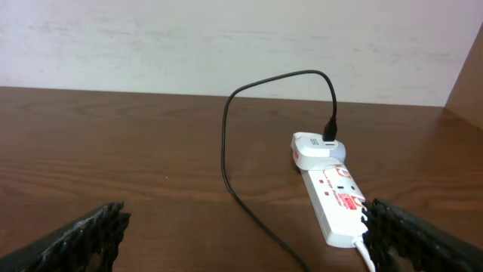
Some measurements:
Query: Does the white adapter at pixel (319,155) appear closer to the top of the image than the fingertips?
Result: Yes.
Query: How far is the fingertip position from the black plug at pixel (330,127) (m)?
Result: 0.290 m.
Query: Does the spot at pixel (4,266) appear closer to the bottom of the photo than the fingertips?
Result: Yes.
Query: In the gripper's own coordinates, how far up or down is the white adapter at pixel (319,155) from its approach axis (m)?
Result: 0.094 m down.
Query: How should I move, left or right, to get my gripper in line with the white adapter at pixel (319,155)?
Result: Right.
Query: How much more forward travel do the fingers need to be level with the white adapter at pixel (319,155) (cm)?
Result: 22.3 cm.
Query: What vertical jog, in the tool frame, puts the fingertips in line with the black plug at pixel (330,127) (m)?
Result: 0.064 m down.
